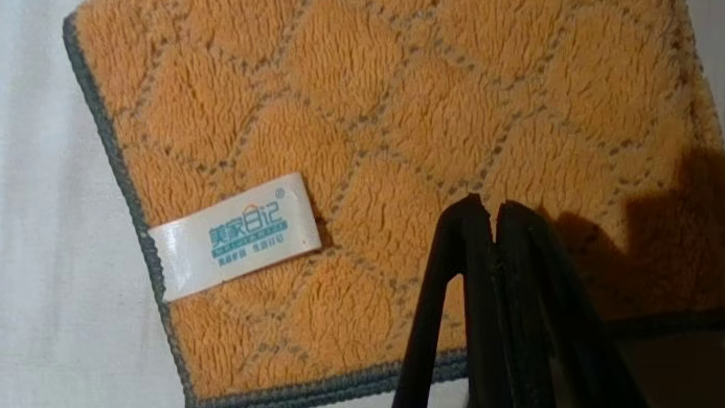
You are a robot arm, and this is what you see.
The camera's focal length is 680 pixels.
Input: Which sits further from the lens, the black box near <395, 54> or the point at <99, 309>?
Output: no black box visible
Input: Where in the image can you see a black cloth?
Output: can't see any black cloth
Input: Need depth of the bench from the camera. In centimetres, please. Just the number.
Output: not in view
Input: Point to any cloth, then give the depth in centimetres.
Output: <400, 104>, 18.2 cm
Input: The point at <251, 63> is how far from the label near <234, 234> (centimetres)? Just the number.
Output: 4.8
